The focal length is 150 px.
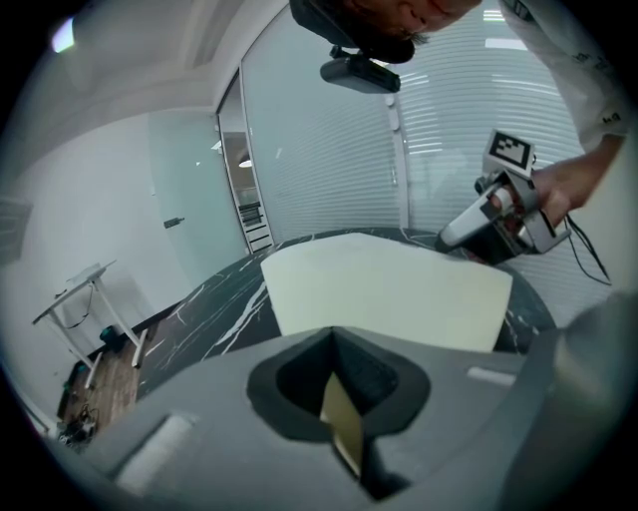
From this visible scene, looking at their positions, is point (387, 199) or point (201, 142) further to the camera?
point (201, 142)

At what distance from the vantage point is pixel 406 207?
52.3cm

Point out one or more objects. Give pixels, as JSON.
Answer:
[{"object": "folder", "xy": [390, 283]}]

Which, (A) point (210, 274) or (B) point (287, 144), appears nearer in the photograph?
(B) point (287, 144)

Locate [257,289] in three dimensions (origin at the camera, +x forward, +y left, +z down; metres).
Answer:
(0.309, 0.148, 0.080)

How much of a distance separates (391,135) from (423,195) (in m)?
0.251

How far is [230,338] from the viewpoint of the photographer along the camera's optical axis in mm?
185

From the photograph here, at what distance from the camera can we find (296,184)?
85.7 cm

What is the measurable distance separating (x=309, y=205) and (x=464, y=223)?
803 mm

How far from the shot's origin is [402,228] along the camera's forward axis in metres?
0.556

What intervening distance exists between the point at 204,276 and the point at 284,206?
1.406 metres

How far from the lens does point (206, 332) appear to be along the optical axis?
0.647 feet

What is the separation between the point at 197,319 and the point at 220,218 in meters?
1.827

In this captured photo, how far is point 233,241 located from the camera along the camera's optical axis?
1789mm

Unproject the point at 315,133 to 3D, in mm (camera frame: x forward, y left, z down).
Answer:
(631, 50, -596)

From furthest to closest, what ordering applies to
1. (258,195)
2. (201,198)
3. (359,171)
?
(201,198), (258,195), (359,171)

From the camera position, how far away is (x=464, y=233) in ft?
0.452

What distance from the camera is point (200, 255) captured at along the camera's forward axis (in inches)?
57.84
